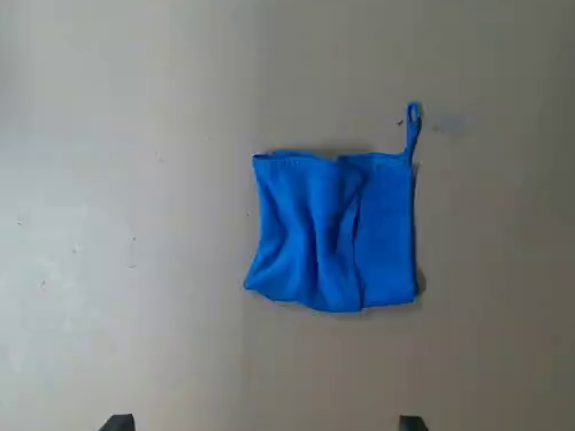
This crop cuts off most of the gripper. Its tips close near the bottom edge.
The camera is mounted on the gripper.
Which way should you move, and how far in each direction, so you point directly at the blue cloth at 335,249?
Answer: Right: 45 mm, then up: 37 mm
Depth reading at the blue cloth at 335,249?
Answer: Approximately 418 mm
